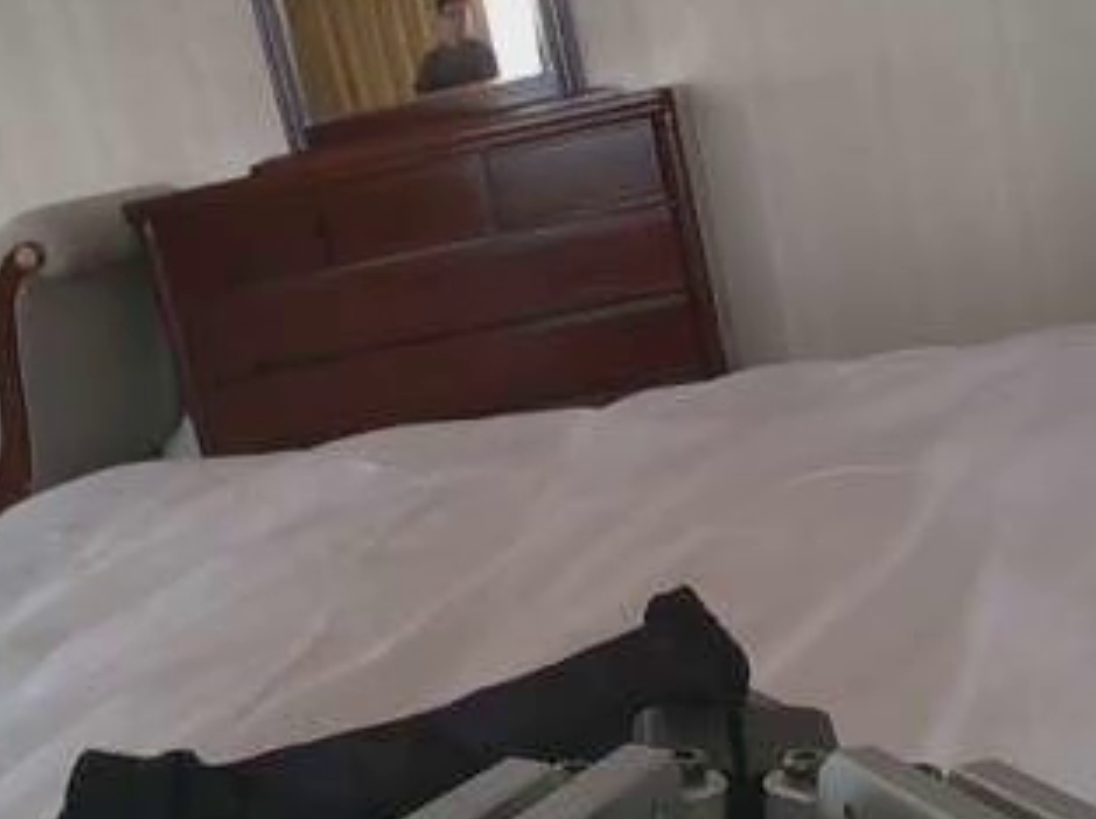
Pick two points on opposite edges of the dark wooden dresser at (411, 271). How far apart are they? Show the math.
Actual size ≈ 114.2 cm
Edges: (162, 309), (695, 228)
Size in the image = sqrt((695 - 162)^2 + (309 - 228)^2) = 539 px
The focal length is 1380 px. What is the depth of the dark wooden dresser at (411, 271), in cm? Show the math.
Distance = focal length * actual size / size in the image = 1380 * 114.2 / 539 = 292.4 cm
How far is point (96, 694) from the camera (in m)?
0.794
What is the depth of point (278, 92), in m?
3.185
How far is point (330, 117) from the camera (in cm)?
321.7
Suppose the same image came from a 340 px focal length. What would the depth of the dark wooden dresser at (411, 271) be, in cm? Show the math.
Distance = focal length * actual size / size in the image = 340 * 114.2 / 539 = 72.0 cm
